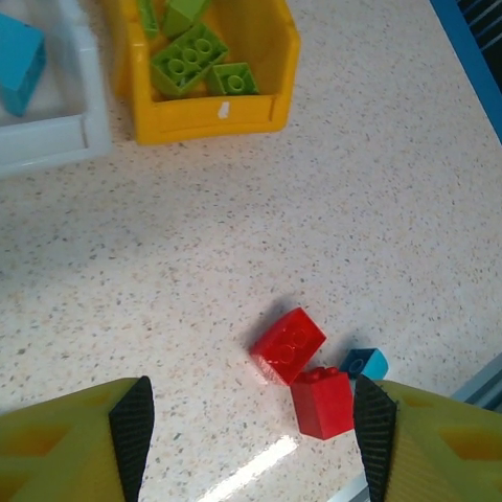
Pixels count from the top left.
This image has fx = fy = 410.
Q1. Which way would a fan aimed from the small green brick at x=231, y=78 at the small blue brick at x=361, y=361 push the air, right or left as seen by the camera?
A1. right

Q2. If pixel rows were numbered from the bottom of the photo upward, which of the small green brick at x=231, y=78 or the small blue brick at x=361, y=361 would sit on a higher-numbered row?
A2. the small green brick

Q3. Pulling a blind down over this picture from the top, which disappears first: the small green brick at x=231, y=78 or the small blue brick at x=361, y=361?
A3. the small green brick

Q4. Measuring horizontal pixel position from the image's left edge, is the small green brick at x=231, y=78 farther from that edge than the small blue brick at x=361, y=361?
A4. no

